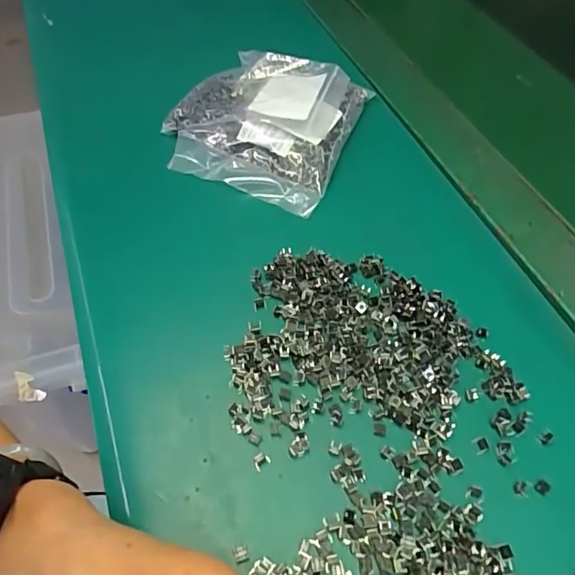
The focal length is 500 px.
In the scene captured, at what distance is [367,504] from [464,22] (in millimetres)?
1047

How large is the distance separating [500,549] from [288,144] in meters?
0.31

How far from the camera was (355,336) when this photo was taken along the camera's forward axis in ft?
1.04

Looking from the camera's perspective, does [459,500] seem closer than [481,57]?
Yes

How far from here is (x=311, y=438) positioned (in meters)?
0.28

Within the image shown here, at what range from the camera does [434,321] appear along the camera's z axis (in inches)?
12.66

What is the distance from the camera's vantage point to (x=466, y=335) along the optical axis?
1.048 ft

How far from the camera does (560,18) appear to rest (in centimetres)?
93.7

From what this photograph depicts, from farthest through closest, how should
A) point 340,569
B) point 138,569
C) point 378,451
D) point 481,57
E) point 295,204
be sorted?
point 481,57
point 295,204
point 378,451
point 340,569
point 138,569

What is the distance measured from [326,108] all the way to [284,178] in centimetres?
7.0

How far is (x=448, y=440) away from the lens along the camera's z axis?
28.1 centimetres

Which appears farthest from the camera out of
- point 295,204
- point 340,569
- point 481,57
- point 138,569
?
point 481,57

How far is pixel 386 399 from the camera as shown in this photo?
11.58 inches

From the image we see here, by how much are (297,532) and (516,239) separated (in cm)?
25.8

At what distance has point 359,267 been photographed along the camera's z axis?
1.161 feet

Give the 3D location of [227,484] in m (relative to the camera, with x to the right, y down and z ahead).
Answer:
(-0.033, 0.106, 0.270)

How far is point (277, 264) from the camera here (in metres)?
0.35

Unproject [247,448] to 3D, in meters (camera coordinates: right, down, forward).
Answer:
(-0.022, 0.090, 0.280)

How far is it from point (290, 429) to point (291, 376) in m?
0.03

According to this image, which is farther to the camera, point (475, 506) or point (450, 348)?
point (450, 348)

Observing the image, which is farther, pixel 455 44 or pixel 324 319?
pixel 455 44

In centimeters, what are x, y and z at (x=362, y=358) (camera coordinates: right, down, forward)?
(4.6, 4.3, 30.5)

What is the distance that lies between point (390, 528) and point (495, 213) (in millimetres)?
260
